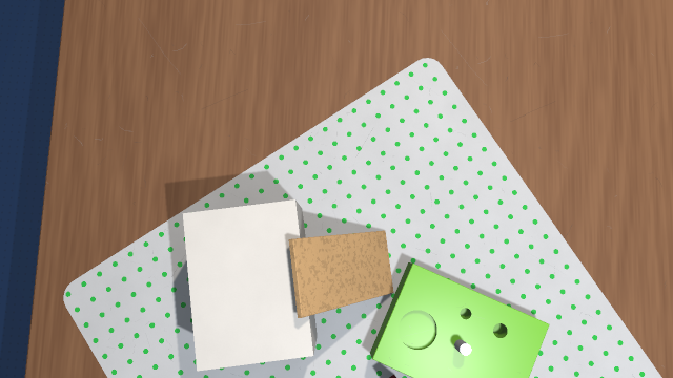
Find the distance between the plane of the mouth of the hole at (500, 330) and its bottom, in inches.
0.5
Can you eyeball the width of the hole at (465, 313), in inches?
0.4
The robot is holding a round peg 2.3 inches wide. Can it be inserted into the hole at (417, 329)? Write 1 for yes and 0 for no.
0
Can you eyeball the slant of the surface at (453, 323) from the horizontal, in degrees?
0
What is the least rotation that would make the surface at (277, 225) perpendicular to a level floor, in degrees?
90
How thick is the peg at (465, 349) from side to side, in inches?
0.4
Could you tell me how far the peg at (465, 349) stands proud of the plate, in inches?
0.7
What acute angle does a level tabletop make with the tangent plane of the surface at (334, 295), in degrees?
51
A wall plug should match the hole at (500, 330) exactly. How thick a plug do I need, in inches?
0.5
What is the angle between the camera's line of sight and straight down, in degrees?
7
